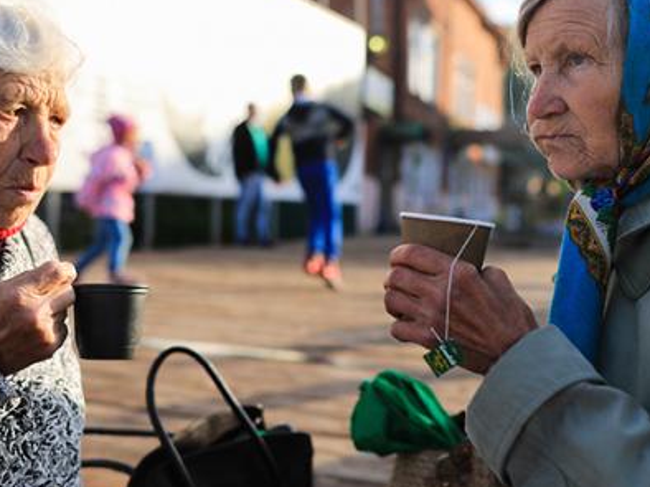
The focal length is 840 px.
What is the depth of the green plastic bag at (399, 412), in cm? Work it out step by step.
Endpoints: (348, 426), (463, 426)
Actual span ≈ 31.3 cm
Apparent span = 463 − 348 = 115 px
Distance = focal length × actual span / apparent span = 840 × 31.3 / 115 = 228.6 cm
